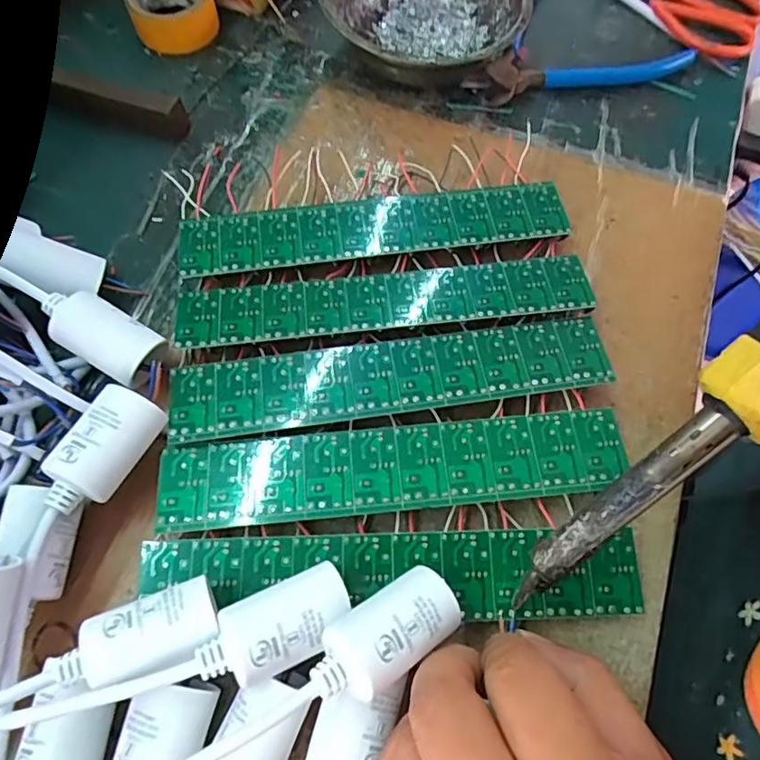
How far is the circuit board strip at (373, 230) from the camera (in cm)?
30.4
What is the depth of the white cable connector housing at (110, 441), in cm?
23.1
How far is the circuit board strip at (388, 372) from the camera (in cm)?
26.2
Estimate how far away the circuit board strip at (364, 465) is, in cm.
24.7
